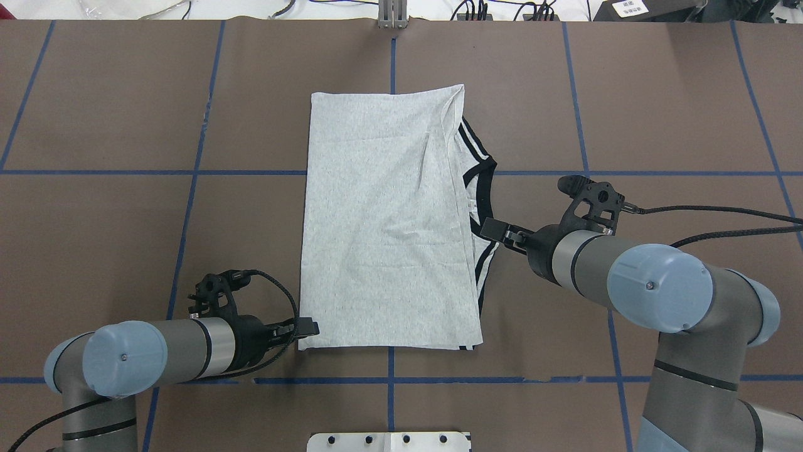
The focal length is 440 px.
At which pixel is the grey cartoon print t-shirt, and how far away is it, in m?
(394, 257), 0.827 m
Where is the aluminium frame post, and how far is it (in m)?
(391, 14), 0.992 m
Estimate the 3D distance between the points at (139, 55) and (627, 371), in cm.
120.2
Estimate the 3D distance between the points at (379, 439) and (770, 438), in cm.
50.3
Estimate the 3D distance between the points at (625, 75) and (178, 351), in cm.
101.8
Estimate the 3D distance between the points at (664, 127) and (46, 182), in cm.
128.6
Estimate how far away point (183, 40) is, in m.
1.018
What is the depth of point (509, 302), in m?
0.809
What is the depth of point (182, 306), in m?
0.795
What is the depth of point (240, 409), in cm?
73.7
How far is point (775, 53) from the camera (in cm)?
102.4
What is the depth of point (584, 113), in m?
0.950
